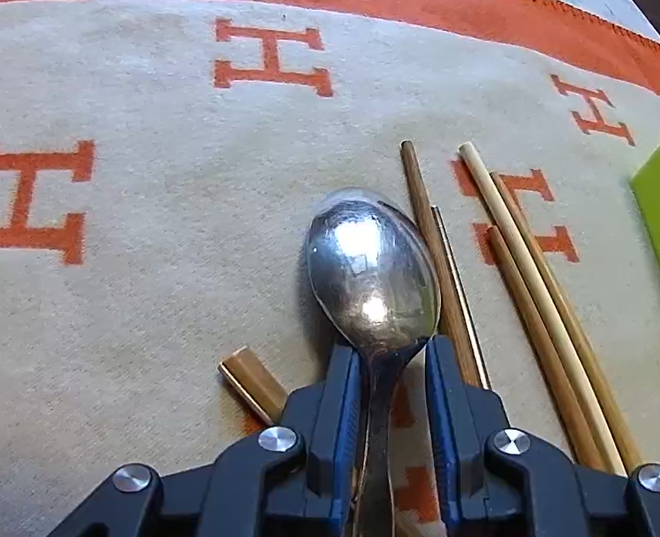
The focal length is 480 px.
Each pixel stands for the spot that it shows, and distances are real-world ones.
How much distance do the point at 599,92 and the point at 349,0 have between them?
0.15m

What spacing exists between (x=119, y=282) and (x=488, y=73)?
0.613 ft

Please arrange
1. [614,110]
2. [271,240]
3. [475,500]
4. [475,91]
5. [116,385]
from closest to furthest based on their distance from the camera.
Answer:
[475,500] < [116,385] < [271,240] < [475,91] < [614,110]

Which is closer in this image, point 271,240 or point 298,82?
point 271,240

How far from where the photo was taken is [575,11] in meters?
0.28

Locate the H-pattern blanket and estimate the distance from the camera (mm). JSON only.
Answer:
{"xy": [80, 110], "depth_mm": 144}

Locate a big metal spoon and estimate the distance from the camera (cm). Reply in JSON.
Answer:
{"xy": [373, 272], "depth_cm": 13.1}

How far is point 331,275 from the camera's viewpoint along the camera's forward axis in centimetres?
12.9

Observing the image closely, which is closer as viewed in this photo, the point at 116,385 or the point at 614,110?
the point at 116,385

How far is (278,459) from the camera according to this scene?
0.256ft

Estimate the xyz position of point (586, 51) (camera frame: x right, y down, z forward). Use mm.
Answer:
(164, -140, 251)

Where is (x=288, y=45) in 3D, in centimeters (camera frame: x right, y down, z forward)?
(-1.9, -9.1, 18.1)

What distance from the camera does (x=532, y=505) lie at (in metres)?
0.06

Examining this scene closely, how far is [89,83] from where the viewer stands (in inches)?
5.88

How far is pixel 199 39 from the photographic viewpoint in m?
0.17

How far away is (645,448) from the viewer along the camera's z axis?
138 millimetres

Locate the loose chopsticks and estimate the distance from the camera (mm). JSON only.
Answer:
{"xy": [543, 295], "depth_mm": 150}

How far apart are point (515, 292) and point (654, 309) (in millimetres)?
77

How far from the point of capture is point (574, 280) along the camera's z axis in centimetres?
16.4

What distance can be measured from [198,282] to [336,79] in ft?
0.33
